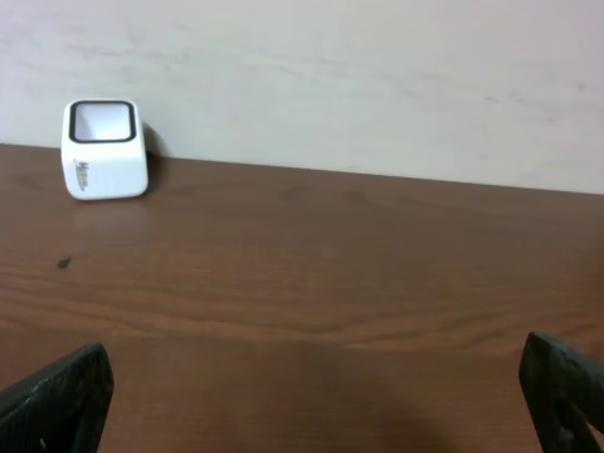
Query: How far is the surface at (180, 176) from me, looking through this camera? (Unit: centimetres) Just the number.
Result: 54.6
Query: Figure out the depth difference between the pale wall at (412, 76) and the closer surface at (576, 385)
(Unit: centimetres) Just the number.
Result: 46.0
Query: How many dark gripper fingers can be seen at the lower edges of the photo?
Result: Two
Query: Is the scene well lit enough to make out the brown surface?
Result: Yes, it's clearly visible
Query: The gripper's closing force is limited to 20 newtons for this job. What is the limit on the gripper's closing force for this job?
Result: The closing force is limited to 20 newtons.
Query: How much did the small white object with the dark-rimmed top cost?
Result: The photo doesn't show what it cost, so I can't tell.
